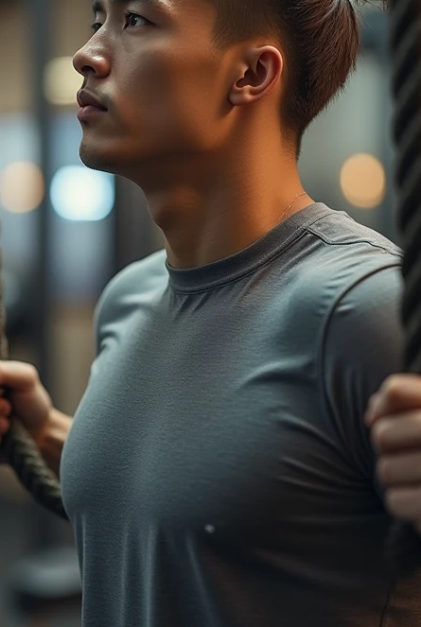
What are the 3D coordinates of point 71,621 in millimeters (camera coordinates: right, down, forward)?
(-505, 1117, 4120)

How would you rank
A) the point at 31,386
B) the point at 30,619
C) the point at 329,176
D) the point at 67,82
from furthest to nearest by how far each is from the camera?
1. the point at 67,82
2. the point at 329,176
3. the point at 30,619
4. the point at 31,386

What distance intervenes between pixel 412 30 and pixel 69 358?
5030 millimetres

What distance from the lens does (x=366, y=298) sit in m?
0.79

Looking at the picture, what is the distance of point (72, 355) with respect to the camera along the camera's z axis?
18.2 feet

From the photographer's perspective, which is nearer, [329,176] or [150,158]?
[150,158]

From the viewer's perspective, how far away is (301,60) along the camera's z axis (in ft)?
3.18

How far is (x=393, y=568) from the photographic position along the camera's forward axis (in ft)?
2.23

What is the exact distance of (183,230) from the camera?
0.97 meters

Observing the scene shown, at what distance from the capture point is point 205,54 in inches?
36.4

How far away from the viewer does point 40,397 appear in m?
1.08

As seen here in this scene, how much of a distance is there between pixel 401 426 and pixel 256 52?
43cm

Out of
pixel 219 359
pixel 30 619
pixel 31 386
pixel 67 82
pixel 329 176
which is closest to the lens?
pixel 219 359

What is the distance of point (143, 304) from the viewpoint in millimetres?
1090

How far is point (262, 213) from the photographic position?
952 mm

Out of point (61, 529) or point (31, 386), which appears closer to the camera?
point (31, 386)

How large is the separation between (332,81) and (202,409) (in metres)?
0.33

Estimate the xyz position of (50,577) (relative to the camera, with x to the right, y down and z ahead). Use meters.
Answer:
(-0.35, 0.58, 2.48)

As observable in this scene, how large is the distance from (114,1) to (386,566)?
507 millimetres

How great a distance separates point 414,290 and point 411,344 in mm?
31

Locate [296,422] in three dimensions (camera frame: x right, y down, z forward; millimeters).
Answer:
(62, 78, 814)

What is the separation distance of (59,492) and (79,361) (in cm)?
456
